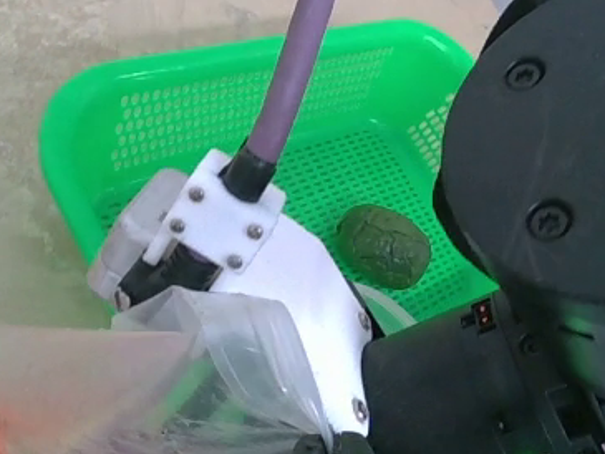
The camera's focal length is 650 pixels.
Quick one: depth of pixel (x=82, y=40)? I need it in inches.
The camera is 19.7 in from pixel (x=82, y=40).
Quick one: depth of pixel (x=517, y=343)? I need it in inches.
The camera is 6.0 in from pixel (x=517, y=343).
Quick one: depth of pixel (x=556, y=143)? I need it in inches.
The camera is 3.6 in from pixel (x=556, y=143).
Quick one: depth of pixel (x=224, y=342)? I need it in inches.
The camera is 5.1 in from pixel (x=224, y=342).
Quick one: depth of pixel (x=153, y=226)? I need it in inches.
The camera is 5.9 in from pixel (x=153, y=226).
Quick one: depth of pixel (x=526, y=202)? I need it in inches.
The camera is 3.6 in from pixel (x=526, y=202).
